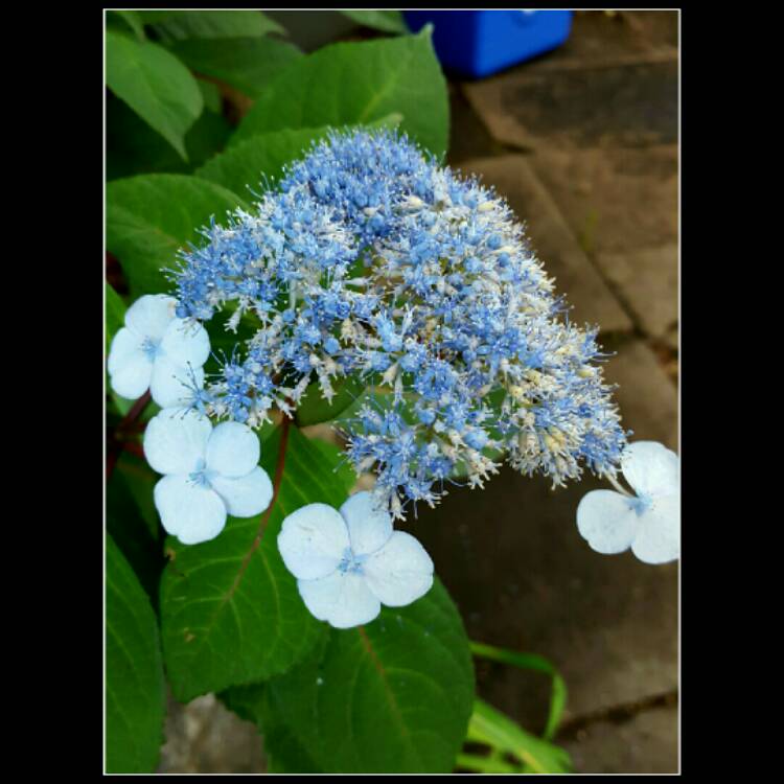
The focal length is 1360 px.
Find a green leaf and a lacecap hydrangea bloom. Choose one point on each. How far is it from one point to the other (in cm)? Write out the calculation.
Green leaf: pixel (243, 588), depth ≈ 38.2 cm
Lacecap hydrangea bloom: pixel (401, 322), depth ≈ 36.2 cm
Offset across the image ≈ 8.6 cm
Depth offset = 38.2 - 36.2 = 2.0 cm
Distance = sqrt(offset across the image^2 + depth offset^2) = sqrt(8.6^2 + 2.0^2) = 8.8 cm
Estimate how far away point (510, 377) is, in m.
0.36
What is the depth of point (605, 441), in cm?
36.5
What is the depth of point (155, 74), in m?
0.50
